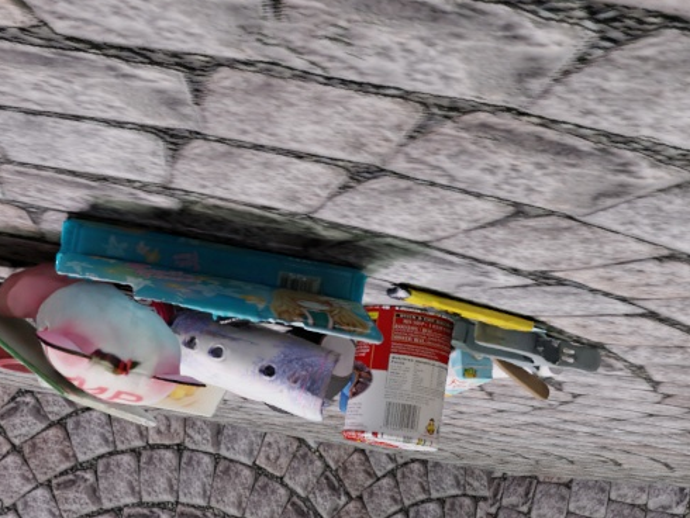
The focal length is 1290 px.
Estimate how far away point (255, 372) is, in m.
1.161
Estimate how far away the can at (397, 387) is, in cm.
114.9
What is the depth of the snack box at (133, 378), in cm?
130.2
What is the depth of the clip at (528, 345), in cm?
117.1
